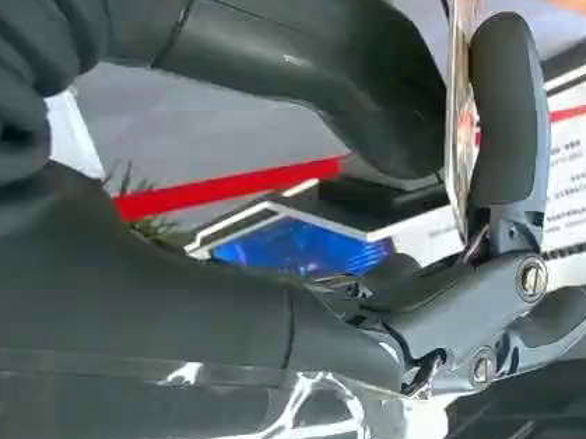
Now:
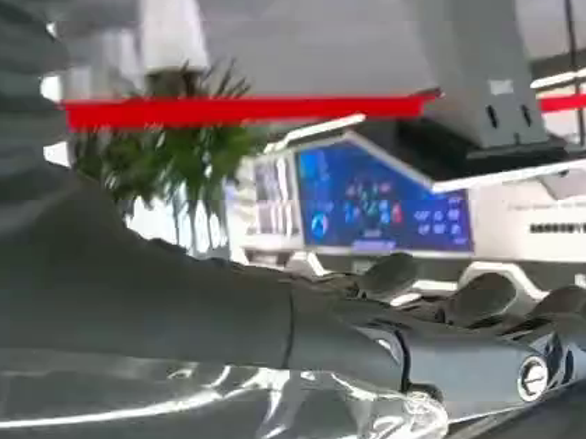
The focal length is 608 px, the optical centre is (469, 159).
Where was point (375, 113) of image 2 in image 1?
[294, 181]
